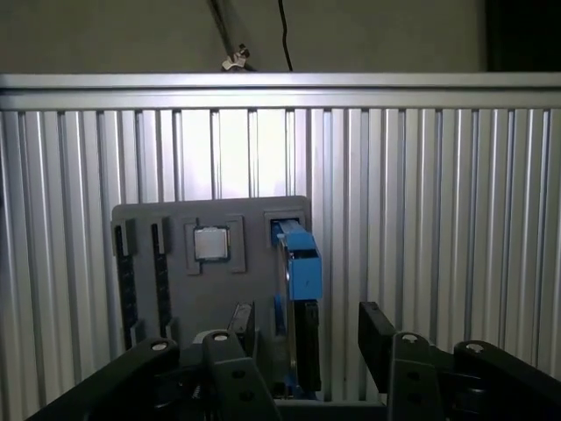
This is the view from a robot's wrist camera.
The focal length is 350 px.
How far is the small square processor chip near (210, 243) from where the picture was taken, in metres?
0.353
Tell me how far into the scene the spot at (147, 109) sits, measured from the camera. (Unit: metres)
0.360
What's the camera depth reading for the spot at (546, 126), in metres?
0.377
